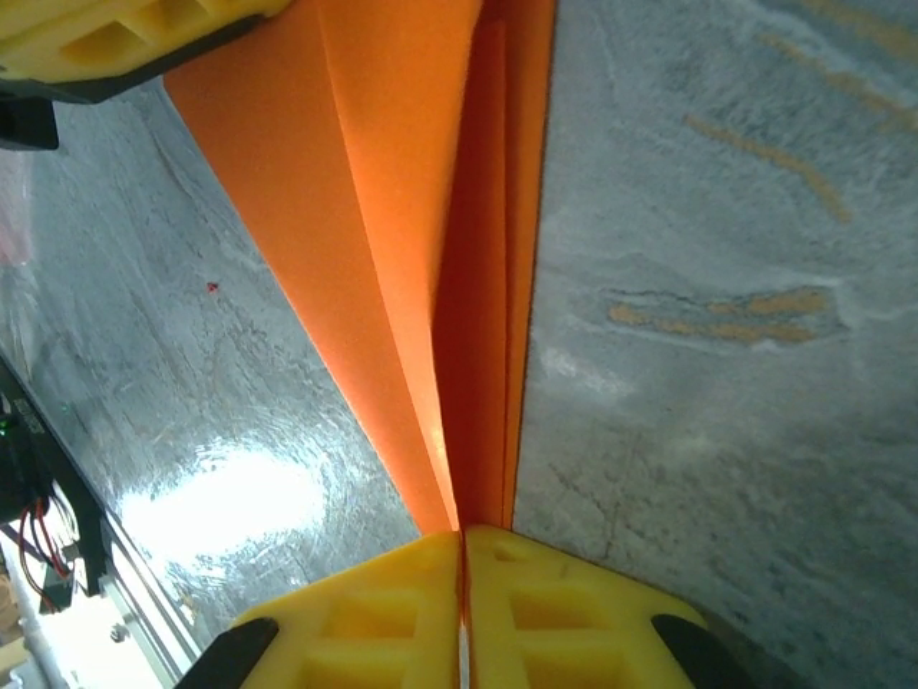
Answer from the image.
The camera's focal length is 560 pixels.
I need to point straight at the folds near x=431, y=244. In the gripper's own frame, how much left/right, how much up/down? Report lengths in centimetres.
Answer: left by 0.5 centimetres; up by 5.0 centimetres
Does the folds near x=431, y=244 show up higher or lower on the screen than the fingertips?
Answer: higher
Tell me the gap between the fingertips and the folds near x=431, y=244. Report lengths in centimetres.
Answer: 5.2 centimetres
